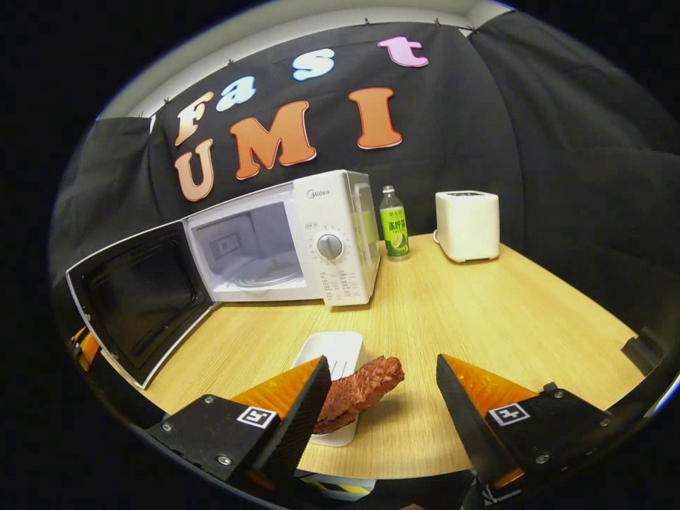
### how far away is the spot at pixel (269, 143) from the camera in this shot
76.9 cm.

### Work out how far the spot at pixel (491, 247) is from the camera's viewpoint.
42.3 cm.

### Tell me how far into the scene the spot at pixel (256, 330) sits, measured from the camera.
39.7 cm.

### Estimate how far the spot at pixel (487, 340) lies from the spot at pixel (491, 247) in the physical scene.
28.8 cm.

